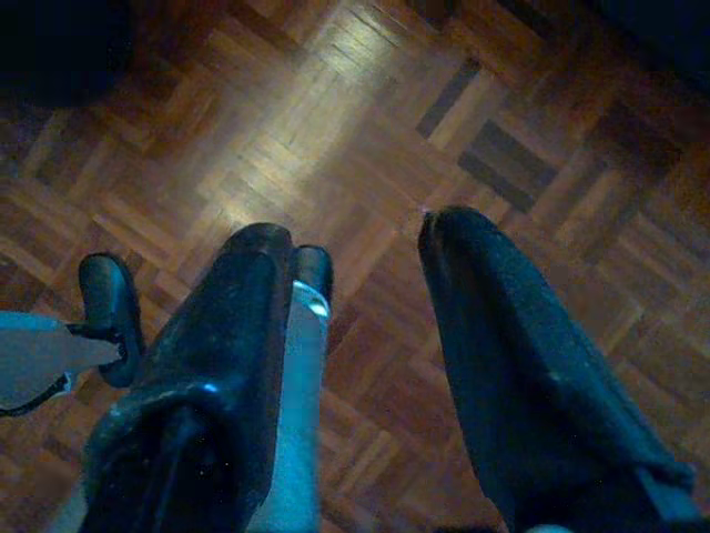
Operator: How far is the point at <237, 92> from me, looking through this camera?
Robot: 63.0 cm
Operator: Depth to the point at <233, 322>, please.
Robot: 6.1 cm
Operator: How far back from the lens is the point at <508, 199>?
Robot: 65.3 cm
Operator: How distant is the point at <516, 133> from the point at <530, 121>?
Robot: 2.6 cm
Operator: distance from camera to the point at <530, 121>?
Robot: 63.3 cm
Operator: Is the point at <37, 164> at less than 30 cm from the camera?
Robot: nope
